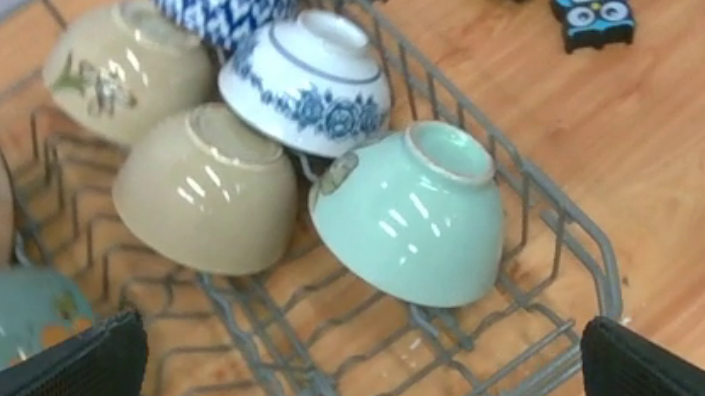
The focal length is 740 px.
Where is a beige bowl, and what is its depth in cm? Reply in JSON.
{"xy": [208, 204], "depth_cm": 41.6}
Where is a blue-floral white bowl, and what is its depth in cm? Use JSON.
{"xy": [303, 77], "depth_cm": 43.8}
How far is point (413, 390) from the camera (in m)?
0.438
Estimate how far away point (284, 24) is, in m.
0.459
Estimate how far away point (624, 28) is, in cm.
51.1
